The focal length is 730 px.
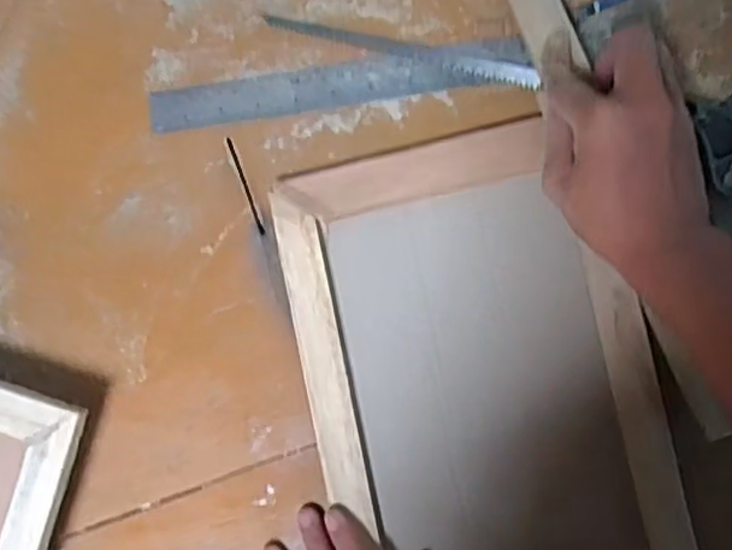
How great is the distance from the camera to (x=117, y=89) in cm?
50.4

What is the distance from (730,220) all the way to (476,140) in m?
0.163

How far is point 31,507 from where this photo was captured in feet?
1.486

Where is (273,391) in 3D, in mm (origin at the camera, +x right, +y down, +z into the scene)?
(-60, 76, 477)

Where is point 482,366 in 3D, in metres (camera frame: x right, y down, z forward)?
(0.074, 0.058, 0.458)

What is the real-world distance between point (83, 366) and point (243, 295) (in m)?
0.117

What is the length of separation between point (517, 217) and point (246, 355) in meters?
0.196

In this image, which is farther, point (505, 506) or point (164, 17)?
point (164, 17)

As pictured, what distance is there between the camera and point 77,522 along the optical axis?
0.490 m

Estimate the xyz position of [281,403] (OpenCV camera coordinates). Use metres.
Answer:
(-0.055, 0.084, 0.475)

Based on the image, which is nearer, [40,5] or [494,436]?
[494,436]

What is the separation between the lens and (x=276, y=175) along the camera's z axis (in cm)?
48.6

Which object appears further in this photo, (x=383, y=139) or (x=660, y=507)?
(x=383, y=139)

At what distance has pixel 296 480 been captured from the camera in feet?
1.540

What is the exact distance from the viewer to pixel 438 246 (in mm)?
462

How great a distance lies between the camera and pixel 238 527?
1.557 feet

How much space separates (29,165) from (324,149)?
0.670 feet

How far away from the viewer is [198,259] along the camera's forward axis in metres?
0.489

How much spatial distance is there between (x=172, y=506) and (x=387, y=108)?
29.5cm

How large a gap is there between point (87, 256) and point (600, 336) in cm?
33.9

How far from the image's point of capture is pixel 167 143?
49.8 cm
